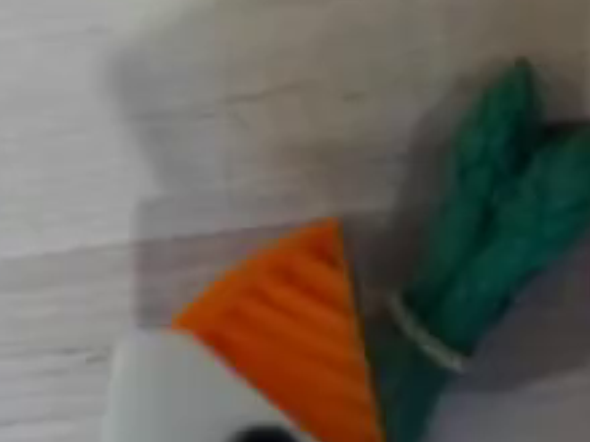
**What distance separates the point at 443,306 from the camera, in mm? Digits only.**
207

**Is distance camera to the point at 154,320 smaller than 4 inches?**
No.

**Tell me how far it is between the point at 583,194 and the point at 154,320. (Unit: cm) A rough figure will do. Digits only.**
9

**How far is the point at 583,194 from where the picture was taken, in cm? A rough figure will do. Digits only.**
20

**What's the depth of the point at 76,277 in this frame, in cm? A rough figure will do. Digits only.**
21

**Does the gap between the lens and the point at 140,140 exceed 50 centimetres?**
No.

